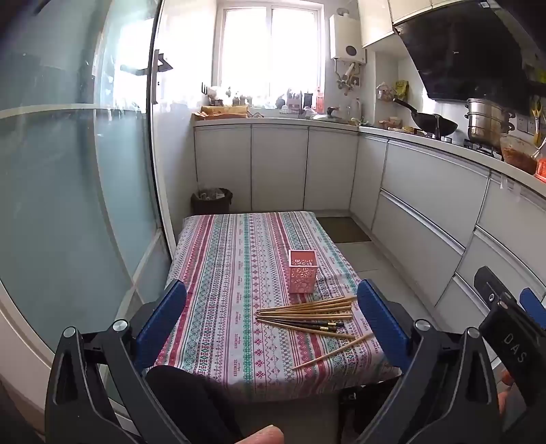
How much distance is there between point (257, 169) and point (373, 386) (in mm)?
1394

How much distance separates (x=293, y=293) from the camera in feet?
1.64

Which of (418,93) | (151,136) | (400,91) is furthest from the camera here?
(400,91)

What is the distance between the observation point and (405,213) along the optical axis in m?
0.95

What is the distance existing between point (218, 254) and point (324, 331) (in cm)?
39.4

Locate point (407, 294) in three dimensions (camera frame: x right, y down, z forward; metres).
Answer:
(0.691, 0.362, 0.880)

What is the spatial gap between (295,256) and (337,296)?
151mm

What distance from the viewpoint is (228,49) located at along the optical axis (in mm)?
1548

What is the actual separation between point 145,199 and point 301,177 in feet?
3.82

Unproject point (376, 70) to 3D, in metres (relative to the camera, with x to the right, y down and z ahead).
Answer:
(0.929, -1.387, 1.351)

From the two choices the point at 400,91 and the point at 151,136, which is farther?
the point at 400,91

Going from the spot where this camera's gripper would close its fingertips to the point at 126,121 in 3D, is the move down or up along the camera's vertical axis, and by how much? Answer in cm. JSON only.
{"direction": "up", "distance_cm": 28.8}

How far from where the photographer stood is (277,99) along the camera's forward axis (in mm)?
1764

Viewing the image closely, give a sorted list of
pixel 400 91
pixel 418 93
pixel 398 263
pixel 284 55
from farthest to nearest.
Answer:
pixel 284 55, pixel 400 91, pixel 418 93, pixel 398 263

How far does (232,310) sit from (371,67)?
2159 mm

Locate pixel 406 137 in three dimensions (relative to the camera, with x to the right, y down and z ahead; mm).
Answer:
(693, -450, 875)

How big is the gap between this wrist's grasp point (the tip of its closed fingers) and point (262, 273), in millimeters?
453

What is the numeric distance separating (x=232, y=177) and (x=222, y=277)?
104.1 cm

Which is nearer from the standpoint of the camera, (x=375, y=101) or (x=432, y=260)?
(x=432, y=260)

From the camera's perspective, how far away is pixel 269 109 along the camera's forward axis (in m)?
1.75

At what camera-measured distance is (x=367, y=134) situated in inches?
50.16

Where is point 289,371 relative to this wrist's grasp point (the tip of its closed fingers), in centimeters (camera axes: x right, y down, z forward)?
(2.8, 22.4, 17.3)

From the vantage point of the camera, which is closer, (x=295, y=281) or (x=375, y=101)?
(x=295, y=281)

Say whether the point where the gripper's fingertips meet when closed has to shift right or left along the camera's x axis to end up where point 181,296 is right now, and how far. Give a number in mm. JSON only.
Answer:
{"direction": "left", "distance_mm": 49}

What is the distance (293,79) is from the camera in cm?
174.1

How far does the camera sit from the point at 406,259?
943mm

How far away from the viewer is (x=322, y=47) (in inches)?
59.92
